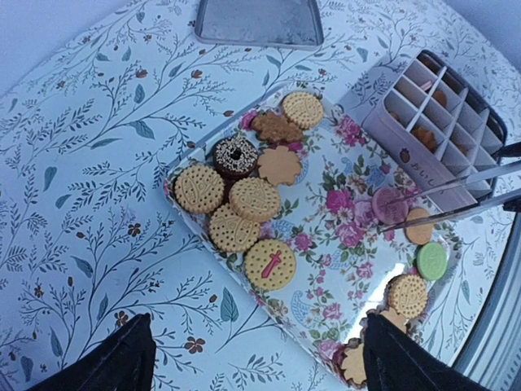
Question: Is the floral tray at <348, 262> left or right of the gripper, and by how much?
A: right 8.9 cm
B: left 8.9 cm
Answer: A

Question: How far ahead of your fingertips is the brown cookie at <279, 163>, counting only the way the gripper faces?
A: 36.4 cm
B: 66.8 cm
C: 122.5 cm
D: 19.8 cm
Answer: D

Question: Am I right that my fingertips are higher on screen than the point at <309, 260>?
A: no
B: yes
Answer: A

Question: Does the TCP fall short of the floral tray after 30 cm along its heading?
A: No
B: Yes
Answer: A

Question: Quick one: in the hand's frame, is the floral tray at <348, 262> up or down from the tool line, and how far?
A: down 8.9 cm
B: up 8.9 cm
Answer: A

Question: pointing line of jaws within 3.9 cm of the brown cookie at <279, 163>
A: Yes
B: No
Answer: A

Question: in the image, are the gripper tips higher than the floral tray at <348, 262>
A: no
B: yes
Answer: A

